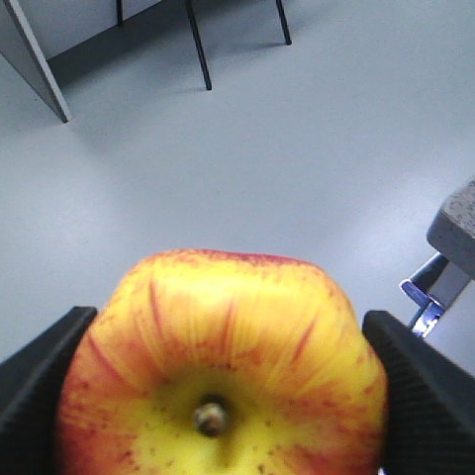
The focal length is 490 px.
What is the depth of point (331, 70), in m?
1.65
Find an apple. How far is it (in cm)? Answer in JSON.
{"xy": [224, 363], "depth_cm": 9.0}
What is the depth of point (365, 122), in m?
1.52
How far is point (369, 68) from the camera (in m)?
1.65
